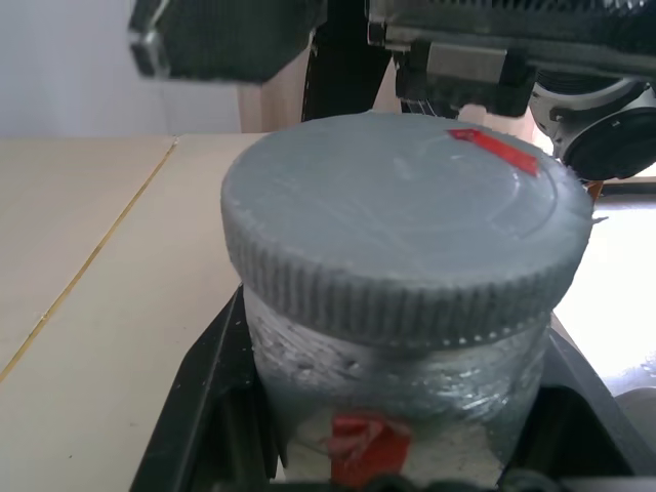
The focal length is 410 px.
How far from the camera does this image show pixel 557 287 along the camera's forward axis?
0.177 ft

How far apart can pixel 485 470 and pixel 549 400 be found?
1.5 centimetres

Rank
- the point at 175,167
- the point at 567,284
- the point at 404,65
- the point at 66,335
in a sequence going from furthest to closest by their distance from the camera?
the point at 175,167 → the point at 66,335 → the point at 404,65 → the point at 567,284

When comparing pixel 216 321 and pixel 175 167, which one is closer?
pixel 216 321

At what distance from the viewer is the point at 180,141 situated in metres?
0.598

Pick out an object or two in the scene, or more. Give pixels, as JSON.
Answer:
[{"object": "jar", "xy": [395, 401]}]

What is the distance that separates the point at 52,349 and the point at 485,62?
31.5 cm

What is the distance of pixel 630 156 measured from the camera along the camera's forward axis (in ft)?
0.785

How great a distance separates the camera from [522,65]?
0.240 ft

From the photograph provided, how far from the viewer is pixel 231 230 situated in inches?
2.26

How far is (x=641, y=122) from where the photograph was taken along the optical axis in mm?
228

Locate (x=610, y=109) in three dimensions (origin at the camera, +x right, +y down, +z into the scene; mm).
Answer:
(162, -80, 230)

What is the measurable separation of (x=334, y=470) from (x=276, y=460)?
12 millimetres

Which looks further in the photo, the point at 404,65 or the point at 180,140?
the point at 180,140

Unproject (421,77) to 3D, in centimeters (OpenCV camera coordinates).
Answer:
(1.9, -3.5, 8.3)

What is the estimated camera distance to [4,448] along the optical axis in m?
0.216

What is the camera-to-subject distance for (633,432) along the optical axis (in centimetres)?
5.6

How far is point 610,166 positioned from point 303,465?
271 millimetres
